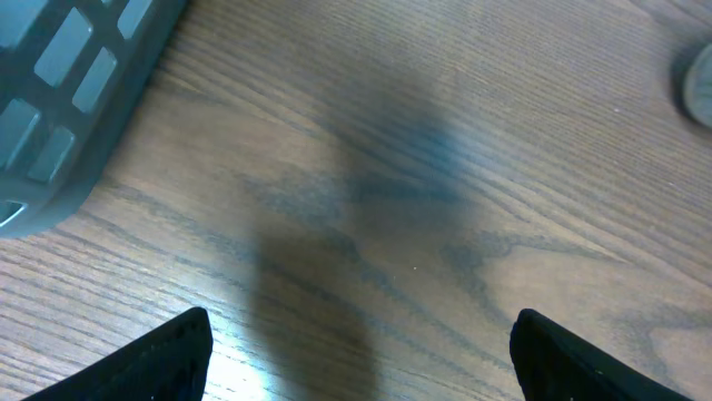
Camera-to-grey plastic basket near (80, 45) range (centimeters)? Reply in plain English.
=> I'd estimate 13.1 centimeters.
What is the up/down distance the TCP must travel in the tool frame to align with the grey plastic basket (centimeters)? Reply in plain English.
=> Go 6.6 centimeters up.
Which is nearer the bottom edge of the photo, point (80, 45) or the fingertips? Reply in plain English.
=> The fingertips are closer to the bottom edge than point (80, 45).
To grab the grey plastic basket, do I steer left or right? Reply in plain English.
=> Left, I think.
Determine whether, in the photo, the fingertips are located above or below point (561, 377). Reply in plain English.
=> In the photo, the fingertips are above point (561, 377).
